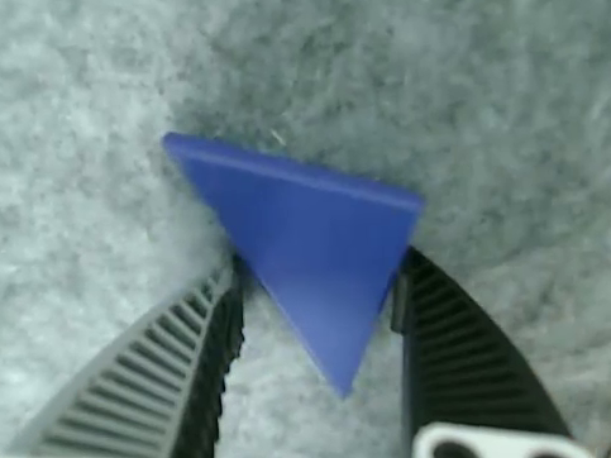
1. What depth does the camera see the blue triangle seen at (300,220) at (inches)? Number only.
4.0
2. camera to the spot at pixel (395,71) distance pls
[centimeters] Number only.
9.5
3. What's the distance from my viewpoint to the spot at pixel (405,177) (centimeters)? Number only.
10.3
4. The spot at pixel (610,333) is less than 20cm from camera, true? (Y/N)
Y
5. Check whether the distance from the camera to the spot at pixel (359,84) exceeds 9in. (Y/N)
N
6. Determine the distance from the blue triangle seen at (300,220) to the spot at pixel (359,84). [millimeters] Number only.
26
